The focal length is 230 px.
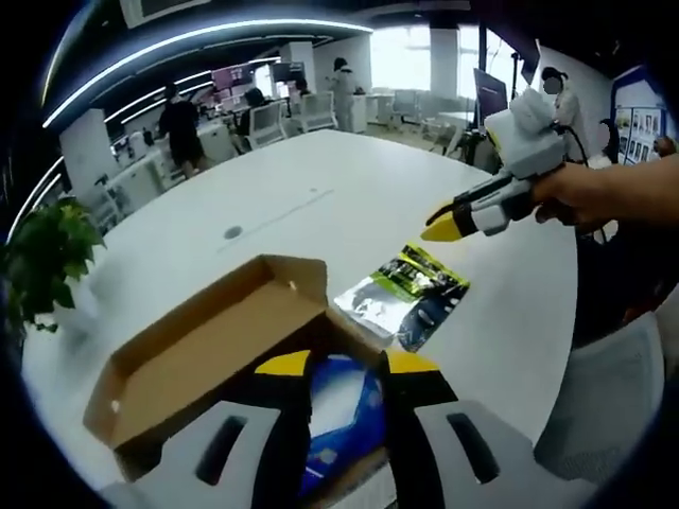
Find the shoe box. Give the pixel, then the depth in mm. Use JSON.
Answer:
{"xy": [202, 355], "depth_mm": 179}

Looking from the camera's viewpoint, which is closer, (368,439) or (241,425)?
(241,425)

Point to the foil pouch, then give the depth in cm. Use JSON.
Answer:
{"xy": [408, 297], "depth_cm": 28.4}

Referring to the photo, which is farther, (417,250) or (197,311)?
(417,250)

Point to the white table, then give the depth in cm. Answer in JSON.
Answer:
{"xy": [318, 180], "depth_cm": 55.9}

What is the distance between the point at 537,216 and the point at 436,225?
0.132m

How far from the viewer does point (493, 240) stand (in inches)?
14.20

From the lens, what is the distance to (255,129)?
2.085 metres

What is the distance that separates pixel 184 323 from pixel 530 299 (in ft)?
1.650

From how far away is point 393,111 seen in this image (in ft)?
12.958

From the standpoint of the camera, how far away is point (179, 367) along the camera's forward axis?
16.8cm

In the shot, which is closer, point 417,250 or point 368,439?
point 368,439

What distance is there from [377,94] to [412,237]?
15.411 ft

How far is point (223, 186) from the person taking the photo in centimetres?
60.5

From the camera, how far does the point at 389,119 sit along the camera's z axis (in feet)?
13.374

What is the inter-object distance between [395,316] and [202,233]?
1.419 ft

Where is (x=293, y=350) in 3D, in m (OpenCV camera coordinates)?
(-0.045, 0.080, 0.169)

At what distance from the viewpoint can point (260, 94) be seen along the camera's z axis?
1838 mm

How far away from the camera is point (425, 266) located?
1.060ft

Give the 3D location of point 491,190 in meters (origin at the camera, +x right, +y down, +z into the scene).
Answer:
(0.159, -0.069, 0.204)
